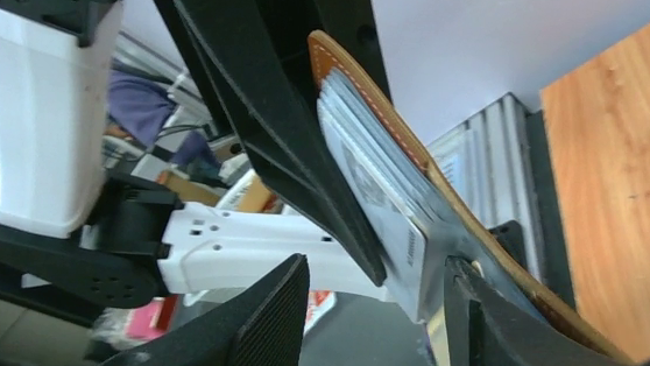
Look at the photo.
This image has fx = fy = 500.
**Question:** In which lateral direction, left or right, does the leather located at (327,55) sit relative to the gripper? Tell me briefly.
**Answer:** Should be left.

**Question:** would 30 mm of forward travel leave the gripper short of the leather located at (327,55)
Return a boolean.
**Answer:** true

